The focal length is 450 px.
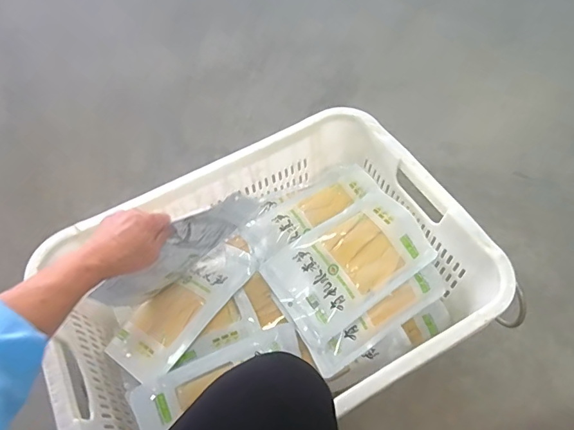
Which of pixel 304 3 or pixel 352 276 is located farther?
pixel 304 3

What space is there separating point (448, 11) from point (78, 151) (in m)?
1.106

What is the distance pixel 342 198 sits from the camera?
78.3cm

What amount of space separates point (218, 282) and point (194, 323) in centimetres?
7.4

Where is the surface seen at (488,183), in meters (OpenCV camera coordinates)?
(0.443, -0.069, 0.978)

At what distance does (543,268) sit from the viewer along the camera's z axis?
843 millimetres

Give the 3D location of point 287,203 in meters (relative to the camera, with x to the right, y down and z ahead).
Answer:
(0.001, -0.020, 0.782)

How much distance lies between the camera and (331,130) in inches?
31.06

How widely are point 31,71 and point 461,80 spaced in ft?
4.169

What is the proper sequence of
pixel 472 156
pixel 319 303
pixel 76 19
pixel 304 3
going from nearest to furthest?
pixel 319 303 → pixel 472 156 → pixel 304 3 → pixel 76 19

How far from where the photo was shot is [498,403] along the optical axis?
2.452 feet

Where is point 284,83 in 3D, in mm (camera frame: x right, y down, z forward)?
(-8, -346, 1171)

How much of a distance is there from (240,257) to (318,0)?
3.120 feet

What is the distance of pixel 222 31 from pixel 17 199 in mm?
691

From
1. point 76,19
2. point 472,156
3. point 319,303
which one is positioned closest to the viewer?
point 319,303

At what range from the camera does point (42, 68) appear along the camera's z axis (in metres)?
1.390

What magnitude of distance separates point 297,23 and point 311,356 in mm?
989

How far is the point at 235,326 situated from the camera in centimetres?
68.4

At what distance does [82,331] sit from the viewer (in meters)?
0.670

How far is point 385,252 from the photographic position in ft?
2.330

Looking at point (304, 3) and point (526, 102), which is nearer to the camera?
point (526, 102)

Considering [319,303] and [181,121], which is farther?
[181,121]

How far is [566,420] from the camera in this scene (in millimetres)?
729
